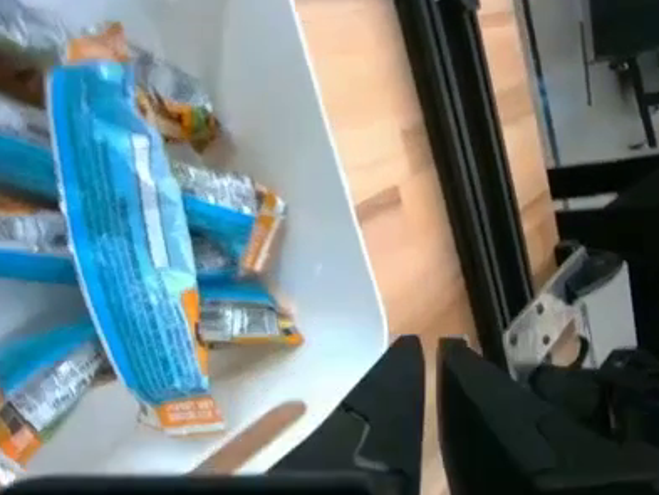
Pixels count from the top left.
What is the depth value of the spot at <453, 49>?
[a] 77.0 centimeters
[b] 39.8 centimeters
b
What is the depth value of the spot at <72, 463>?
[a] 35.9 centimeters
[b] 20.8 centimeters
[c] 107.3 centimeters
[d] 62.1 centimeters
b
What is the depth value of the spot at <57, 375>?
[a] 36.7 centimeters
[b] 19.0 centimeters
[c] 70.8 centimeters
b
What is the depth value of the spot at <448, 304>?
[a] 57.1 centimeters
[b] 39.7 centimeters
b
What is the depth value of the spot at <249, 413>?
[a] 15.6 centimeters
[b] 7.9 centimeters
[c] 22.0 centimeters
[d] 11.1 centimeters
c
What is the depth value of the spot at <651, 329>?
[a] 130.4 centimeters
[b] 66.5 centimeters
b
